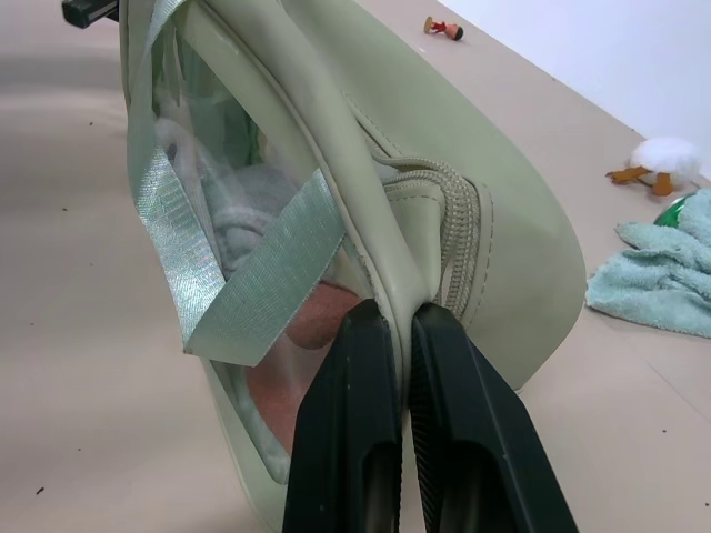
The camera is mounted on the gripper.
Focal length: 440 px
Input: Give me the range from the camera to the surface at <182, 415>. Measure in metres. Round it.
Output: 0.20 metres
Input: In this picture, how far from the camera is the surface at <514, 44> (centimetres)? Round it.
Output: 76 centimetres
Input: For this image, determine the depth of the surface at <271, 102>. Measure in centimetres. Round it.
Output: 11 centimetres
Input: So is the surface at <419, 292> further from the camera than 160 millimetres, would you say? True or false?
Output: false
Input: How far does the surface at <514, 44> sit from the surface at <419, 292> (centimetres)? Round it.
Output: 82 centimetres
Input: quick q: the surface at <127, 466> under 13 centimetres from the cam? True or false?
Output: false
